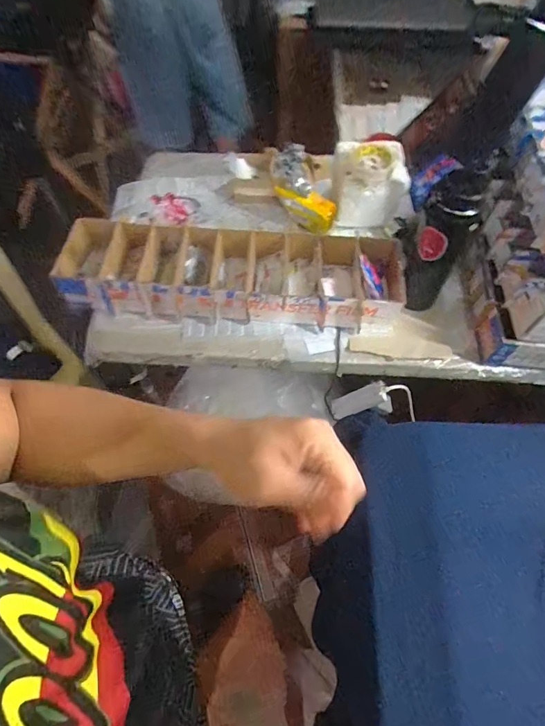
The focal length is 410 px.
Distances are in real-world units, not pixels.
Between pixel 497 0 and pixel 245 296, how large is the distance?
1592 millimetres

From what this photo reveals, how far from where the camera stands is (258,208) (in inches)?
38.32

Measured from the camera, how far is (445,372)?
0.747 m

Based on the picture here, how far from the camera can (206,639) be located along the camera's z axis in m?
1.154

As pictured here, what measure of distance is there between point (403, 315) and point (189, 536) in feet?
3.157

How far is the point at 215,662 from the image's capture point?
1.124 metres

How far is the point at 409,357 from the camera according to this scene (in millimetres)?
735

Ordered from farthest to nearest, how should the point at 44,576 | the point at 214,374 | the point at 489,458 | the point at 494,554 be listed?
the point at 214,374
the point at 489,458
the point at 494,554
the point at 44,576

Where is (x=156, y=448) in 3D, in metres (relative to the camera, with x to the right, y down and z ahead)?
(-0.091, 0.067, 0.319)

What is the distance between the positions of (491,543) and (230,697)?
3.342 feet

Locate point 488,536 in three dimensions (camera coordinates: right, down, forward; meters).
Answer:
(0.245, 0.197, 0.456)

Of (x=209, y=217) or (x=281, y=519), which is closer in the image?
(x=209, y=217)

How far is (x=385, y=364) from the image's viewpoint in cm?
74.3

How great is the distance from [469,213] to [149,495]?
3.945 feet

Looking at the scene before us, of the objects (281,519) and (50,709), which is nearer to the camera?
(50,709)

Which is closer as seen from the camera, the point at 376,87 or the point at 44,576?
the point at 44,576

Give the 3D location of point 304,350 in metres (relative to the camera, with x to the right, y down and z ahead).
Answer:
(0.058, -0.022, 0.749)

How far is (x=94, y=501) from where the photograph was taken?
1232 millimetres

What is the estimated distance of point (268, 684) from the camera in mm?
1090

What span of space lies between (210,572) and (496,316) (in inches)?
41.90

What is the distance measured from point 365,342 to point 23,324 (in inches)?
37.01

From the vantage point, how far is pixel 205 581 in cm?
121.9

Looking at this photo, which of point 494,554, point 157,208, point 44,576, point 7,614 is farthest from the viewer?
point 157,208
